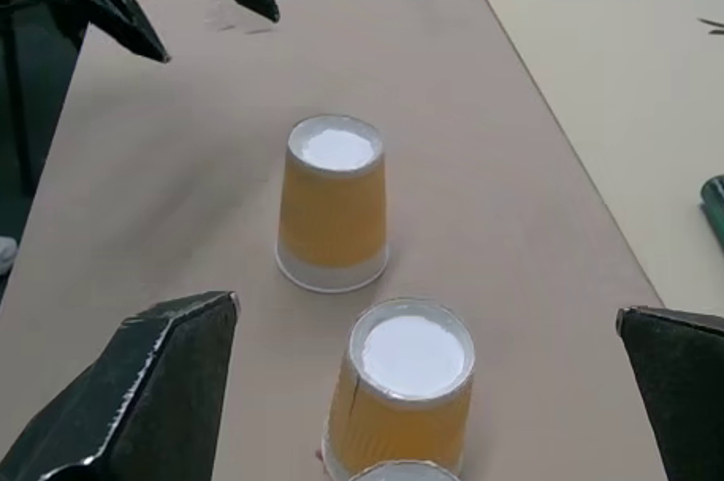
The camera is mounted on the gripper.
Need to know how long the top cup at (x=333, y=220) is before moving on. (Unit: cm) 10.4
Find the true width of the top cup at (x=333, y=220). (Unit: cm) 6.0
Distance of the top cup at (x=333, y=220) from the lens in cm? 34.3
